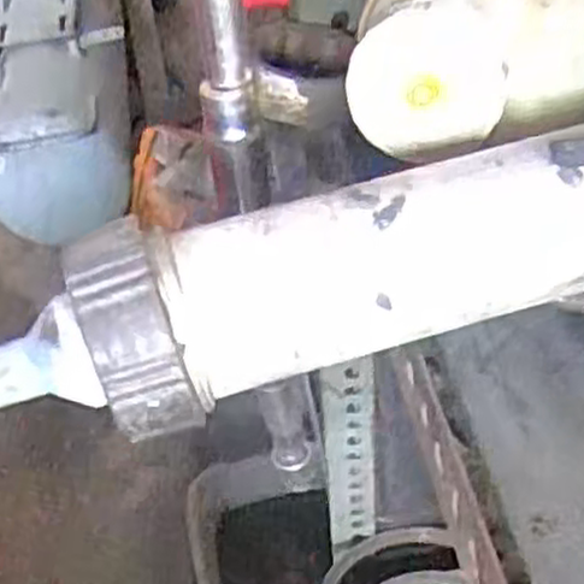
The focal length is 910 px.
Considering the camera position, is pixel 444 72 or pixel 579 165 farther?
pixel 444 72

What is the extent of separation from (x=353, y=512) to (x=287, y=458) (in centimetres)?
19.4

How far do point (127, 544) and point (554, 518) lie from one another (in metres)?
1.224

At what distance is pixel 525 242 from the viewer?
0.286m

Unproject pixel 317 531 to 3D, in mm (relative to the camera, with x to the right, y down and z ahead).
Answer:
(38, 363, 1346)

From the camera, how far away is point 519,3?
32.0 centimetres

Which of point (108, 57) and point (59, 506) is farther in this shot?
point (108, 57)

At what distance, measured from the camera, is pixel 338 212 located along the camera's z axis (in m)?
0.280

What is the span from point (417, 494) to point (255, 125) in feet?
1.300

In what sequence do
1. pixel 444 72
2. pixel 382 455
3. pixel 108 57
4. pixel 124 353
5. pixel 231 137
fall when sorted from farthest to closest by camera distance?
pixel 108 57, pixel 382 455, pixel 231 137, pixel 444 72, pixel 124 353

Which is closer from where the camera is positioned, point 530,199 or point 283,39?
point 530,199

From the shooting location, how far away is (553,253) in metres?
0.289

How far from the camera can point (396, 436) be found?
26.04 inches

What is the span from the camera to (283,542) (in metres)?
1.355

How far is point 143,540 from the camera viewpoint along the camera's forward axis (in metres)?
1.396

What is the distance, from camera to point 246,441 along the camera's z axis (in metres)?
1.369

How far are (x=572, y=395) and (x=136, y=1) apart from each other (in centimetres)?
210.4

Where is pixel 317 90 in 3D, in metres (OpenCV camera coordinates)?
(0.011, -0.086, 0.404)

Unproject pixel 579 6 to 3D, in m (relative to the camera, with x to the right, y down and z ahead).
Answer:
(0.101, -0.099, 0.329)

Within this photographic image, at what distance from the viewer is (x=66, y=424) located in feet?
4.655

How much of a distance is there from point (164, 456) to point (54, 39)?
864 millimetres

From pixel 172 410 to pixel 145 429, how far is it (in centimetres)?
1.1

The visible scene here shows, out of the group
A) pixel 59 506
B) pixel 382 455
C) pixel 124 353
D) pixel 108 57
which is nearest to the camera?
pixel 124 353
